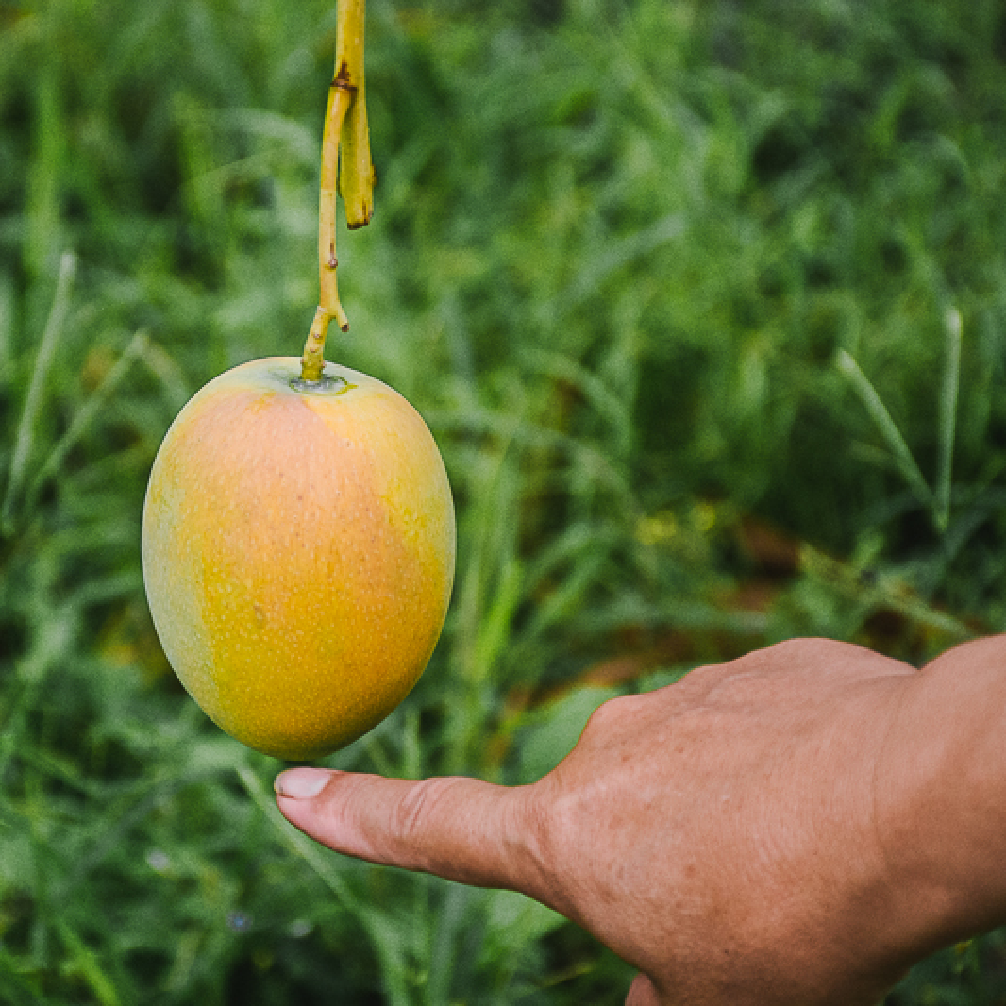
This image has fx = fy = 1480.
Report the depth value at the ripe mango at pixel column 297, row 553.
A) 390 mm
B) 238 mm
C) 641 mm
A)
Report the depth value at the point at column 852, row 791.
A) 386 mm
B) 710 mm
A)
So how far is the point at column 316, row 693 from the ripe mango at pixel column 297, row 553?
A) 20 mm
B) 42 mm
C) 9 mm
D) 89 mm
B)
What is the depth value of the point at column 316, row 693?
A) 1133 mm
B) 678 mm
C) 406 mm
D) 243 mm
C)
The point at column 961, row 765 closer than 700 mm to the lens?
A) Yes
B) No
A)
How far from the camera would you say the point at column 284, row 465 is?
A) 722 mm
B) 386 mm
B)
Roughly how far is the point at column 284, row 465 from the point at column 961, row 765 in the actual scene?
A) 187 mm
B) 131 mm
A)
